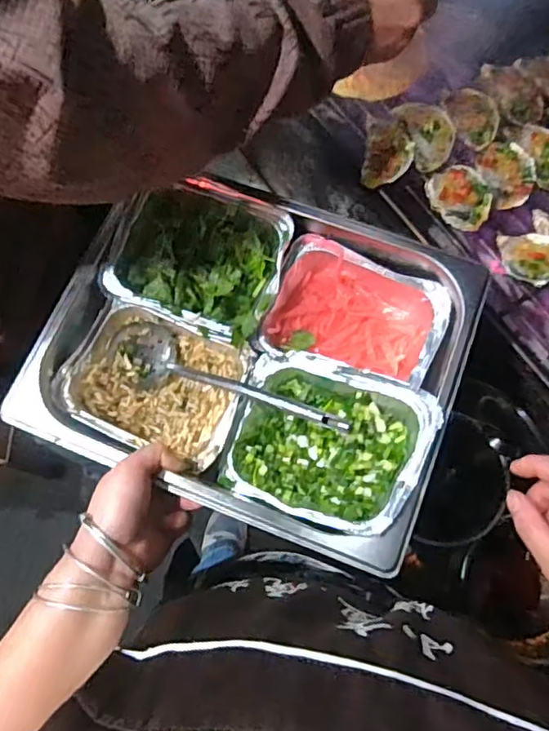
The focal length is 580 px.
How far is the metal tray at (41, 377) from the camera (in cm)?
48.2
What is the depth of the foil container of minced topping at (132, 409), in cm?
49.0
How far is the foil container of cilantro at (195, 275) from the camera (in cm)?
50.8
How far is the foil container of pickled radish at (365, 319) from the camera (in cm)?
50.0
